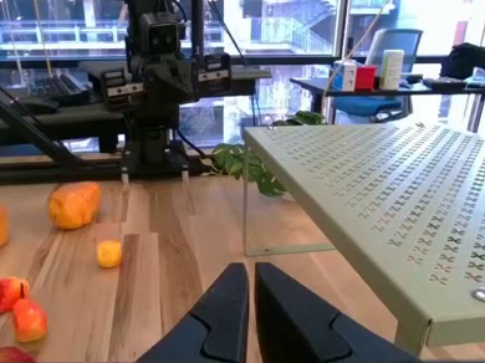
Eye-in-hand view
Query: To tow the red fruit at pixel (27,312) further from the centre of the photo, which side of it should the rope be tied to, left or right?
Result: left
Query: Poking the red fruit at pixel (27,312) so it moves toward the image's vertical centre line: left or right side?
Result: left
